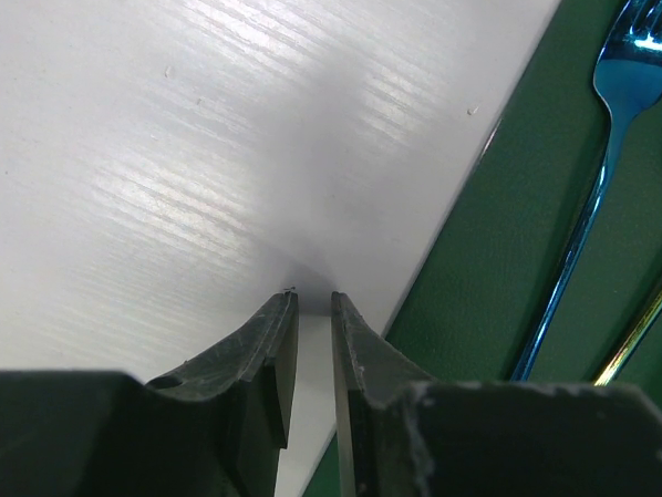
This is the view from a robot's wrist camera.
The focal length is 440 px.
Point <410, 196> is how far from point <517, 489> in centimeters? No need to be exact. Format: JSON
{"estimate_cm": 12}
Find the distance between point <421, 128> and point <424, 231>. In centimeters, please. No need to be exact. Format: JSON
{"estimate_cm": 3}
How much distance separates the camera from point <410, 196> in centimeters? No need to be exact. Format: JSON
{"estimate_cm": 14}
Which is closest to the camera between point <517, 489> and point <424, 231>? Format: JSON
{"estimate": "point <517, 489>"}
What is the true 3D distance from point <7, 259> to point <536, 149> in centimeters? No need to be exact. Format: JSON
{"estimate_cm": 18}
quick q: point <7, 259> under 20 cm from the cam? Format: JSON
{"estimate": true}
